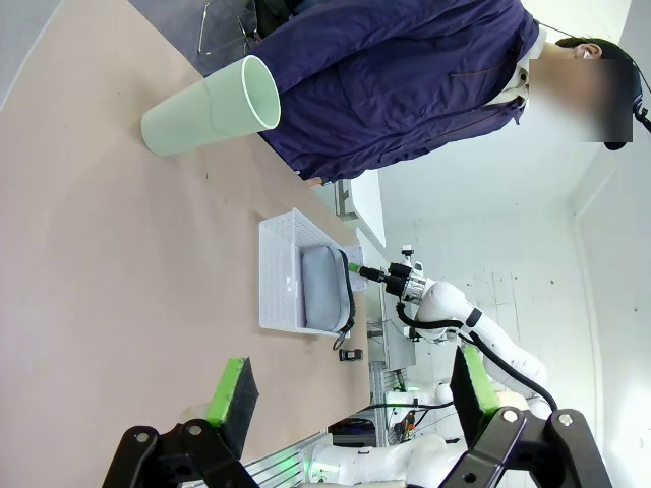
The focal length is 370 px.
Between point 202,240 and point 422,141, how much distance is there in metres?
0.566

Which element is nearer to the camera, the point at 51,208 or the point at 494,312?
the point at 51,208

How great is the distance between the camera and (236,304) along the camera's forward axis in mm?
555

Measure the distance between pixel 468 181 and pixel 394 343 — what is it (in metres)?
1.816

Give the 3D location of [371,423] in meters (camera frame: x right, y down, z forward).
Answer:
(0.243, 1.009, 2.143)

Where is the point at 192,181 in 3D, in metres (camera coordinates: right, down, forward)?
(-0.200, -0.115, 0.489)

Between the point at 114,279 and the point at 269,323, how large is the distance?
307mm

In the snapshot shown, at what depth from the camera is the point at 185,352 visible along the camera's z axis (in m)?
0.430

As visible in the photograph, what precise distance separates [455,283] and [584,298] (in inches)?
52.49

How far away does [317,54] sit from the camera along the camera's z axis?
573mm

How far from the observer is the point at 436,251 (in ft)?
12.042

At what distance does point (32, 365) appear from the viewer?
0.754 feet

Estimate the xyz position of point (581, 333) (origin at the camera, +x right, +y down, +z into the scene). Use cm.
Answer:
(233.7, 67.4, 287.3)

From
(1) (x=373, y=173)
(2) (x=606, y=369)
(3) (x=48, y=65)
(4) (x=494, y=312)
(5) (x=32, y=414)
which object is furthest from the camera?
(4) (x=494, y=312)

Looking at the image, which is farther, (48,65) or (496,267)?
(496,267)

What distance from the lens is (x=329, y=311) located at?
758 mm

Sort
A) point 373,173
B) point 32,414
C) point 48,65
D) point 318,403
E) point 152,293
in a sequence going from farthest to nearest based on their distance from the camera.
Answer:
point 373,173 > point 318,403 > point 152,293 > point 48,65 > point 32,414

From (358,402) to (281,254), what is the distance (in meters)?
0.646

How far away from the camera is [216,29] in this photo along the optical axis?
7.155 feet

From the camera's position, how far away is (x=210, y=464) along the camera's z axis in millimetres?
79

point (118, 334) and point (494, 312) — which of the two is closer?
point (118, 334)

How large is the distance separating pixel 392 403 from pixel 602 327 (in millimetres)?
2179

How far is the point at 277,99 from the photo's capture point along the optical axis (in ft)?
1.356
